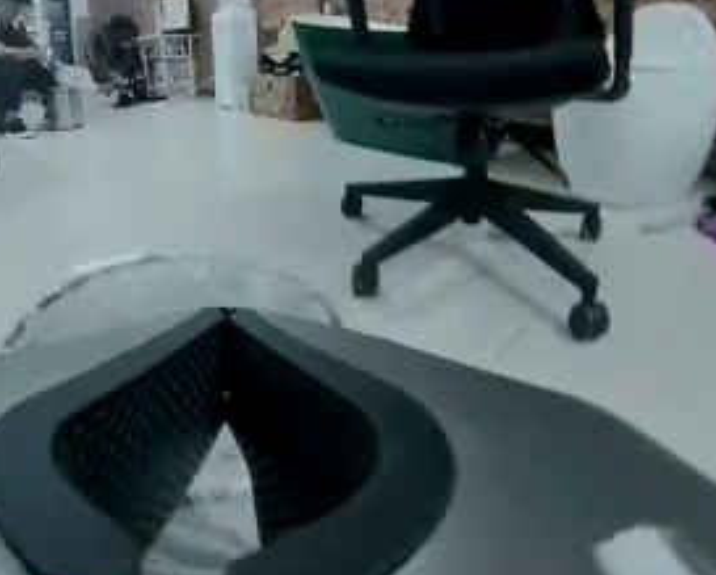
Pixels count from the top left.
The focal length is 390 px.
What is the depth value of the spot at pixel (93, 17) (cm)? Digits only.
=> 386
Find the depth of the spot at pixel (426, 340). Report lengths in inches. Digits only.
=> 28
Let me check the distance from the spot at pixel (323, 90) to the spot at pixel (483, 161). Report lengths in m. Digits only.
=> 1.35
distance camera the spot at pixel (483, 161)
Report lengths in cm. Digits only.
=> 78
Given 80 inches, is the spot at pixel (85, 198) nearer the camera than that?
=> yes
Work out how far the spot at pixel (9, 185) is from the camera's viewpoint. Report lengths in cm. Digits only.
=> 112
